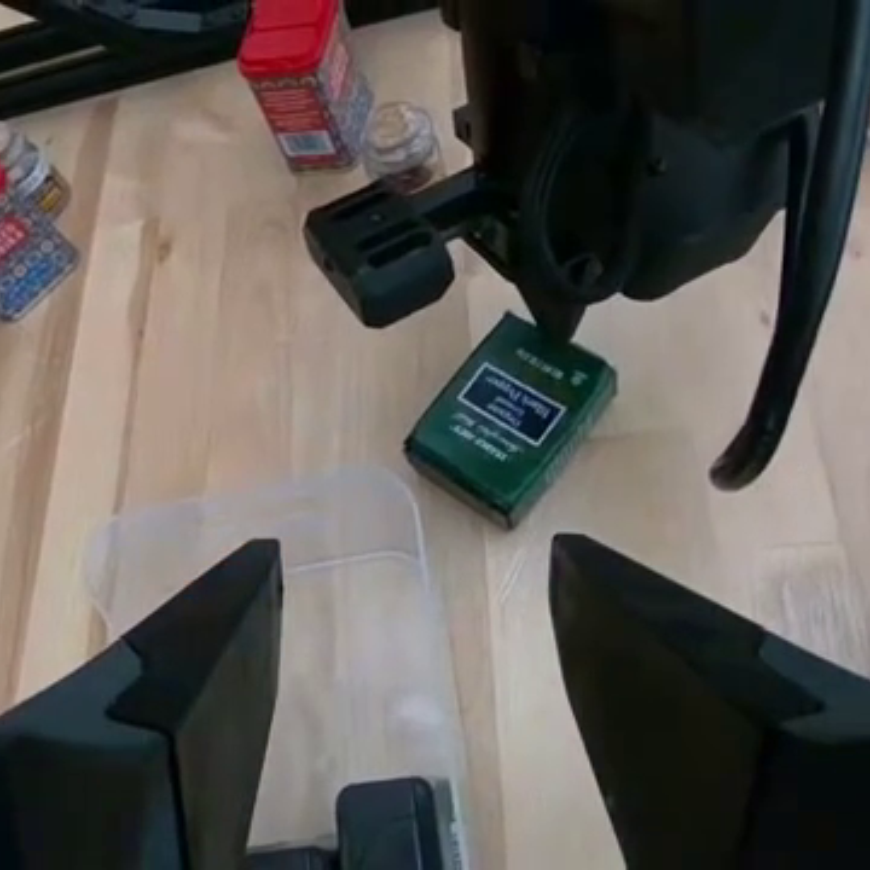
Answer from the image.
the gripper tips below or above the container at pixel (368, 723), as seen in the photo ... Above.
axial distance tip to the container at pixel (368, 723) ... 17 cm.
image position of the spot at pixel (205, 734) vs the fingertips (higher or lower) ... Lower.
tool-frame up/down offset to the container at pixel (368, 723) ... Down: 17 cm.
